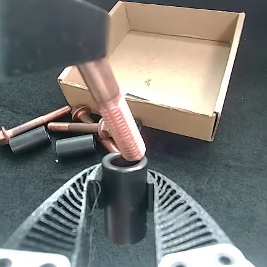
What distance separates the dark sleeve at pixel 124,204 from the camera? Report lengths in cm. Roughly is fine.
about 12 cm
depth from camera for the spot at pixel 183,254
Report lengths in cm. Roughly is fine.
about 8 cm
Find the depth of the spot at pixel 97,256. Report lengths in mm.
about 220 mm
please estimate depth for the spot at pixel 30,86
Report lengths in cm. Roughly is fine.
about 37 cm
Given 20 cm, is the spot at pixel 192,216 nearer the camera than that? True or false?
true
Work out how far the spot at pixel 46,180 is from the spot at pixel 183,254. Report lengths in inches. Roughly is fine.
about 8 in
